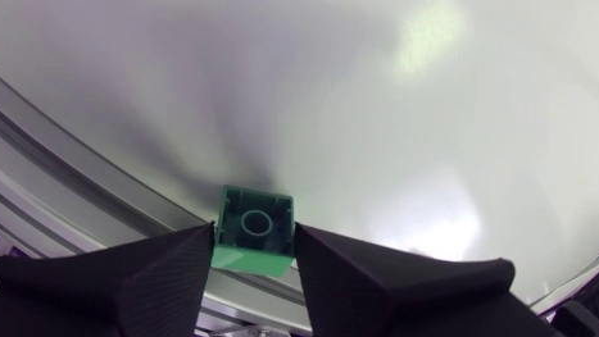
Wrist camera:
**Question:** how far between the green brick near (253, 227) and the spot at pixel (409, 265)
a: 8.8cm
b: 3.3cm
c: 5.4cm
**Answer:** a

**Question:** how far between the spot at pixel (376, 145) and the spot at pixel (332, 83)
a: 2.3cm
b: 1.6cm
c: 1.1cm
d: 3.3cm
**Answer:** d

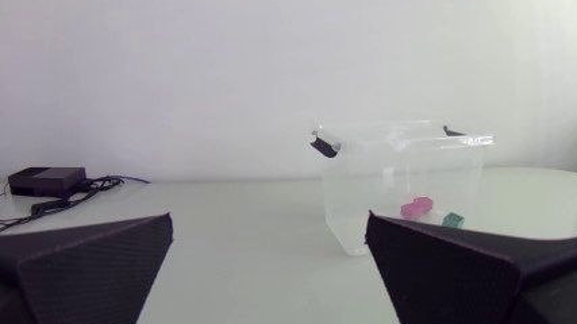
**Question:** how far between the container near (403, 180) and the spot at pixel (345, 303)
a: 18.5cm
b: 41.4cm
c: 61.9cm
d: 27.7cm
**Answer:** a

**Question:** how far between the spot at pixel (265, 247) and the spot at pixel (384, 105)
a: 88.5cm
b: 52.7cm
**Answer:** b

